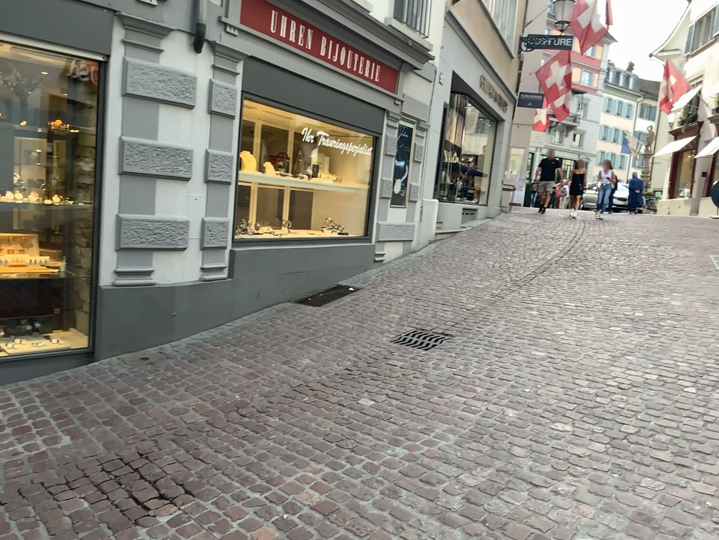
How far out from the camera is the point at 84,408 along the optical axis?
11.7 feet

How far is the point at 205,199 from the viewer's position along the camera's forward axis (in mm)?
4902

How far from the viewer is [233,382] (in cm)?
397

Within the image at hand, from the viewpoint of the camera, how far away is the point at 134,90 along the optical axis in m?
4.26

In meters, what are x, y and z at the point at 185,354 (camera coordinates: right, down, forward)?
(-1.26, 0.63, 4.48)

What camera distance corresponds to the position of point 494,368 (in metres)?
4.32

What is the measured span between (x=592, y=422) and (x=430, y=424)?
0.92m

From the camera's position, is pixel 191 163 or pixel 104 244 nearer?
pixel 104 244

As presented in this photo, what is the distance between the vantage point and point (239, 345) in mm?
4680

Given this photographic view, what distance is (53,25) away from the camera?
3869mm

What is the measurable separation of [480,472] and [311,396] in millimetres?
1297

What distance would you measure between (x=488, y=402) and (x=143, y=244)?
8.95 feet

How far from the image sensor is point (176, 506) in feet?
8.39

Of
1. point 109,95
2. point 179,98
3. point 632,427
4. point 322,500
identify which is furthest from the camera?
point 179,98

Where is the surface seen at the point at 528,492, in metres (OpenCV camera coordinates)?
(0.76, 0.96, 2.60)

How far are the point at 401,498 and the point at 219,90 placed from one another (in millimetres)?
3611

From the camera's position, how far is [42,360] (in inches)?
164

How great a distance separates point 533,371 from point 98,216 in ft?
10.9

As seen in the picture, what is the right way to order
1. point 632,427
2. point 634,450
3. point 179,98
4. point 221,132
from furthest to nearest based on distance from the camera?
point 221,132 → point 179,98 → point 632,427 → point 634,450

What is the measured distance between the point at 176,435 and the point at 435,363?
197cm

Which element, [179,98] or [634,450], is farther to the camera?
[179,98]

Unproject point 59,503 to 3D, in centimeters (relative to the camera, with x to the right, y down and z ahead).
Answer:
(-128, 101, 260)
